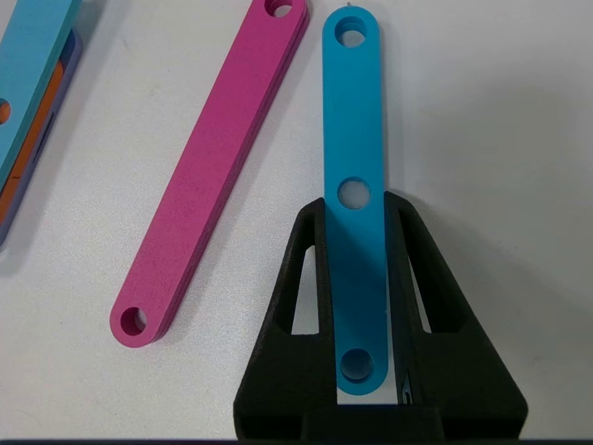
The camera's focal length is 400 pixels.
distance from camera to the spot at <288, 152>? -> 13.2 cm.
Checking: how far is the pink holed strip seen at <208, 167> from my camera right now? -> 13.1 cm.
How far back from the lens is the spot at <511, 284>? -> 11.5 cm.
